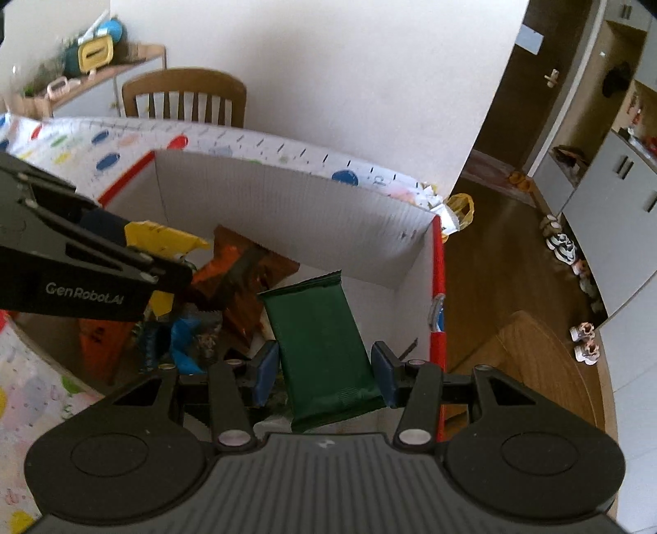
Operator: Guess how far the spot at pixel column 474, row 165 is from the lens.
Robot: I'd say 2.183 m.
Operator: Determine whether the spot at pixel column 318, row 471 is located at a distance greater than 0.07 m from the camera. (yes/no)
Robot: No
Operator: Say which is nearer to the lens: the spot at pixel column 214, row 49 or the spot at pixel column 226, row 300.
Robot: The spot at pixel column 226, row 300 is closest.
Operator: If I'm looking through this camera, how far away is the spot at pixel column 327, row 482?
Robot: That's 0.045 m.
Operator: Distance of the spot at pixel column 402, row 242 relative to the spot at pixel column 327, row 482?
Robot: Just about 0.241 m.
Operator: How much distance separates the camera from the spot at pixel column 161, row 105?
Robot: About 0.746 m from the camera.
Operator: What's the camera depth reading for the spot at pixel column 402, row 242?
Robot: Roughly 0.266 m from the viewpoint.
